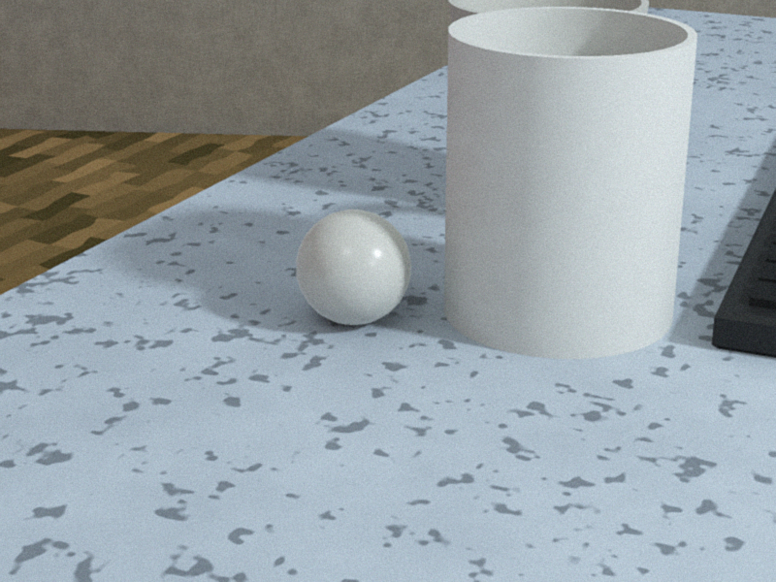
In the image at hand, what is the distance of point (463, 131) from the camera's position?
0.442 m

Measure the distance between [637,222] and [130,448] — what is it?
17.4cm

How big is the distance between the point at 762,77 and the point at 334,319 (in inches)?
17.25

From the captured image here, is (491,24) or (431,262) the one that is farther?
(431,262)

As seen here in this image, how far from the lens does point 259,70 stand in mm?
3492

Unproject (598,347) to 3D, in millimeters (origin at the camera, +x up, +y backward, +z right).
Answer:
(-19, -448, 69)

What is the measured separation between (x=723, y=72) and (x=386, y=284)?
17.04 inches

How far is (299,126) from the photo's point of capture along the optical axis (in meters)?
3.540

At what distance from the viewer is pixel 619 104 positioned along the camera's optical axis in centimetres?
41.7

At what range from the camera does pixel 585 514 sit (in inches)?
14.21

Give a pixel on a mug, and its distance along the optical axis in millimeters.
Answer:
(565, 177), 425 millimeters

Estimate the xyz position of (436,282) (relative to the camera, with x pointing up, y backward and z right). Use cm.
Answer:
(0.3, -51.0, 1.8)

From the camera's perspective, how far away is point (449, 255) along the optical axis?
46.8 centimetres

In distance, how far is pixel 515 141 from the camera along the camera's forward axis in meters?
0.426

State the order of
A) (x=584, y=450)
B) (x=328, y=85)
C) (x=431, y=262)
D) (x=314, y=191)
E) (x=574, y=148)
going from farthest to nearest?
(x=328, y=85), (x=314, y=191), (x=431, y=262), (x=574, y=148), (x=584, y=450)

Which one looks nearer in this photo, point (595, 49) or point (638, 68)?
point (638, 68)

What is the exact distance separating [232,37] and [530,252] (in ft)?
10.253

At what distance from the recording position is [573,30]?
19.09 inches
